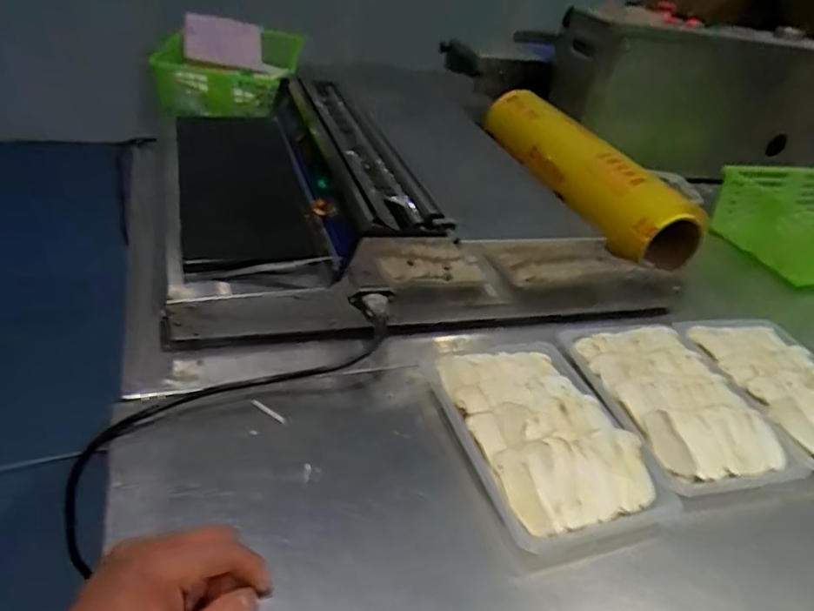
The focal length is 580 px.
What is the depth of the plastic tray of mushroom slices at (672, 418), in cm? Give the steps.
Edge pixels: (559, 336), (813, 469)
Physical size ≈ 27.3 cm
Size in pixels = √((813 - 559)² + (469 - 336)²) = 287 px
Distance from the camera = focal length × physical size / size in pixels = 580 × 27.3 / 287 = 55.2 cm
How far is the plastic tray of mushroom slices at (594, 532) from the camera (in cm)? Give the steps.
Edge pixels: (502, 344), (605, 539)
Physical size ≈ 18.8 cm
Size in pixels = √((605 - 502)² + (539 - 344)²) = 221 px
Distance from the camera = focal length × physical size / size in pixels = 580 × 18.8 / 221 = 49.3 cm
